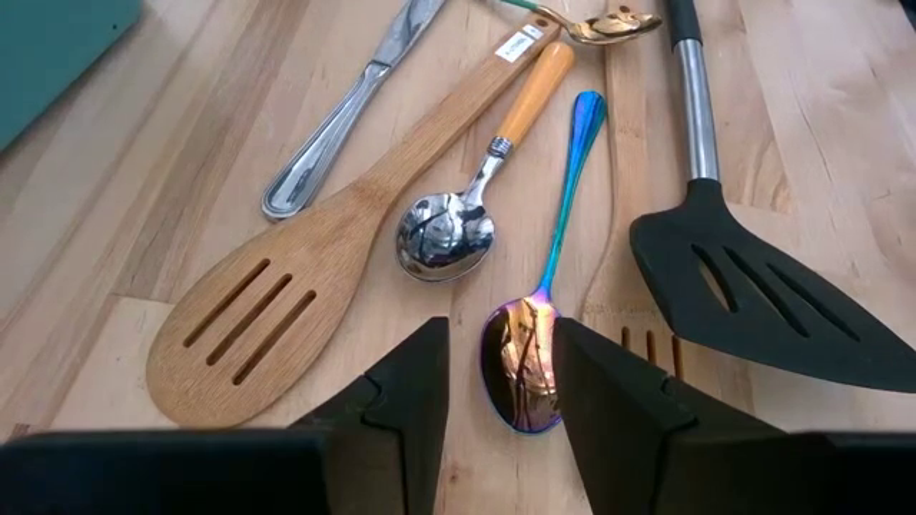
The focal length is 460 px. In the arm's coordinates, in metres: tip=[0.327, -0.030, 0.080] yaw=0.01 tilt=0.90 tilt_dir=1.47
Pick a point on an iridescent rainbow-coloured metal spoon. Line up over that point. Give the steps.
Iridescent rainbow-coloured metal spoon: at (517, 364)
Where the gripper would land: (458, 419)
Error right in the image ~ 0.019 m
Error up in the image ~ 0.017 m
Image right, in the arm's axes = (cos(yaw), sin(yaw)) = (cos(0.01), sin(0.01)) = (1.000, 0.010)
Image up, in the arm's axes = (-sin(yaw), cos(yaw)) = (-0.010, 1.000)
Move = error right * image right + error up * image up = 0.019 * (1.000, 0.010) + 0.017 * (-0.010, 1.000) = (0.019, 0.017) m
Target = tip + move = (0.327, -0.030) + (0.019, 0.017) = (0.346, -0.013) m
Distance to move = sqrt(0.019**2 + 0.017**2) = 0.025 m
Lined up before moving (within 0.02 m)? 0.025 >= 0.02, so no
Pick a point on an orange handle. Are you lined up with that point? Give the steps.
Orange handle: at (558, 56)
Where the gripper would land: (458, 419)
Error right in the image ~ 0.056 m
Error up in the image ~ 0.206 m
Image right, in the arm's axes = (cos(yaw), sin(yaw)) = (cos(0.01), sin(0.01)) = (1.000, 0.010)
Image up, in the arm's axes = (-sin(yaw), cos(yaw)) = (-0.010, 1.000)
Move = error right * image right + error up * image up = 0.056 * (1.000, 0.010) + 0.206 * (-0.010, 1.000) = (0.054, 0.207) m
Target = tip + move = (0.327, -0.030) + (0.054, 0.207) = (0.381, 0.177) m
Distance to move = sqrt(0.054**2 + 0.207**2) = 0.214 m
Lined up (within 0.02 m)? 0.214 >= 0.02, so no
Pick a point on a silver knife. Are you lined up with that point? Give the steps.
Silver knife: at (291, 192)
Where the gripper would land: (458, 419)
Error right in the image ~ -0.079 m
Error up in the image ~ 0.096 m
Image right, in the arm's axes = (cos(yaw), sin(yaw)) = (cos(0.01), sin(0.01)) = (1.000, 0.010)
Image up, in the arm's axes = (-sin(yaw), cos(yaw)) = (-0.010, 1.000)
Move = error right * image right + error up * image up = -0.079 * (1.000, 0.010) + 0.096 * (-0.010, 1.000) = (-0.080, 0.095) m
Target = tip + move = (0.327, -0.030) + (-0.080, 0.095) = (0.247, 0.065) m
Distance to move = sqrt((-0.080)**2 + 0.095**2) = 0.124 m
Lined up (within 0.02 m)? 0.124 >= 0.02, so no
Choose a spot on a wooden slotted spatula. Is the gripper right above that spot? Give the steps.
Wooden slotted spatula: at (246, 331)
Where the gripper would land: (458, 419)
Error right in the image ~ -0.084 m
Error up in the image ~ 0.028 m
Image right, in the arm's axes = (cos(yaw), sin(yaw)) = (cos(0.01), sin(0.01)) = (1.000, 0.010)
Image up, in the arm's axes = (-sin(yaw), cos(yaw)) = (-0.010, 1.000)
Move = error right * image right + error up * image up = -0.084 * (1.000, 0.010) + 0.028 * (-0.010, 1.000) = (-0.084, 0.027) m
Target = tip + move = (0.327, -0.030) + (-0.084, 0.027) = (0.243, -0.003) m
Distance to move = sqrt((-0.084)**2 + 0.027**2) = 0.088 m
Lined up (within 0.02 m)? 0.088 >= 0.02, so no
